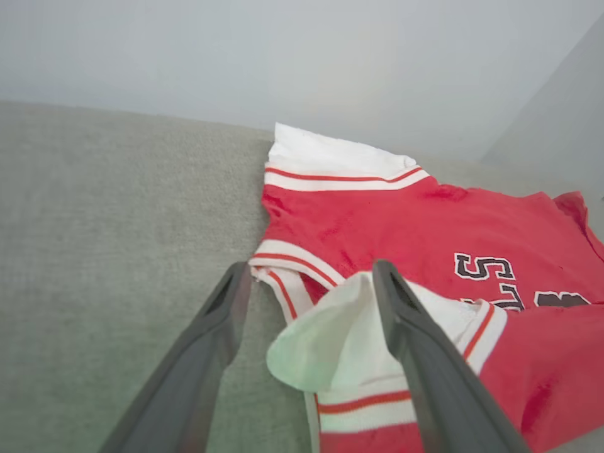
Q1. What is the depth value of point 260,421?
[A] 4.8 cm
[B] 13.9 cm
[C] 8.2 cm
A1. B

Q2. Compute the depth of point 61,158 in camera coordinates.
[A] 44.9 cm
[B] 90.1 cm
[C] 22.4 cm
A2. C

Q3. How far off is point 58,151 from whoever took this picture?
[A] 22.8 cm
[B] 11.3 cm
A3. A

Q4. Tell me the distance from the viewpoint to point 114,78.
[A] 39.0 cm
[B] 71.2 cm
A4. A

